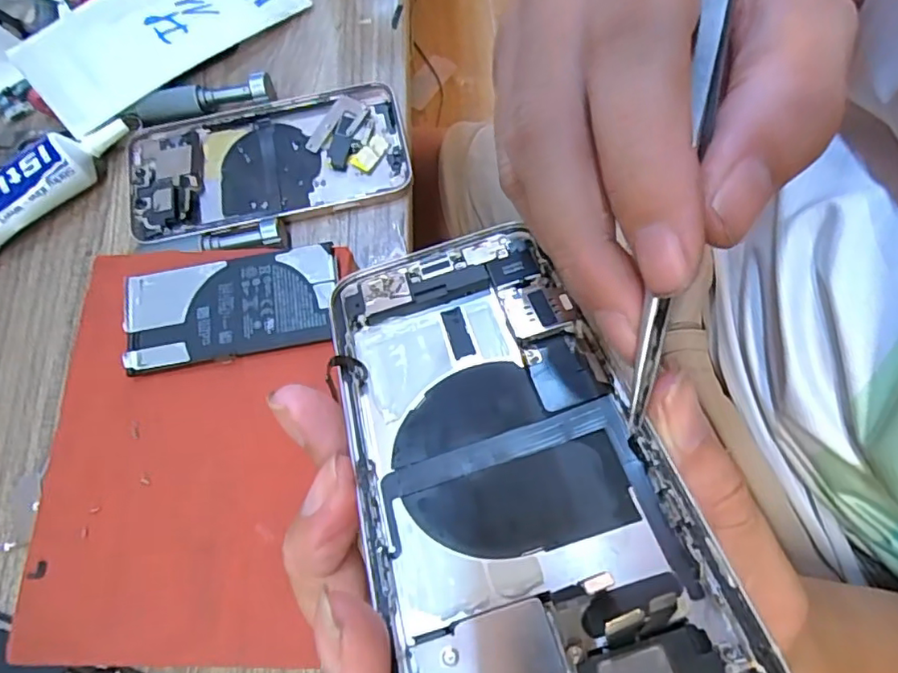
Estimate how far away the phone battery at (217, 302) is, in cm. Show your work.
Edge pixels: (122, 323), (336, 285)
True span ≈ 8.9 cm
Apparent span = √((336 − 122)² + (323 − 285)²) = 217 px
Focal length ≈ 580 px
Depth = focal length × true span ÷ apparent span = 580 × 8.9 ÷ 217 = 23.8 cm
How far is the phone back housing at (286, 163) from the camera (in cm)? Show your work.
Edge pixels: (129, 189), (405, 134)
True span ≈ 14.9 cm
Apparent span = √((405 − 129)² + (189 − 134)²) = 281 px
Depth = focal length × true span ÷ apparent span = 580 × 14.9 ÷ 281 = 30.8 cm
